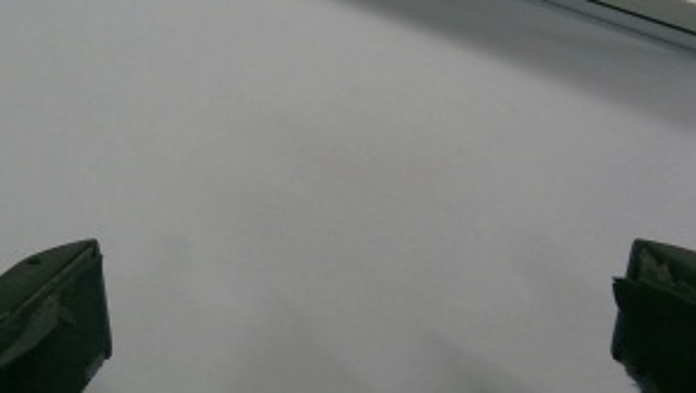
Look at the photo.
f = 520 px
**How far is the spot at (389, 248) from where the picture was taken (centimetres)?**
Approx. 14.6 centimetres.

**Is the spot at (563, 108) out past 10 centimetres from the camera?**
Yes.

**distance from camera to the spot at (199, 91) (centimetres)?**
Approx. 18.2 centimetres.

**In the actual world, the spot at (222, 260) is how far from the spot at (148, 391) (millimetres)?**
Approx. 39 millimetres.

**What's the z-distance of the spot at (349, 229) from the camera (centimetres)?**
Approx. 14.9 centimetres.

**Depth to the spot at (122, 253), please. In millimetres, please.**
Approx. 142 millimetres.

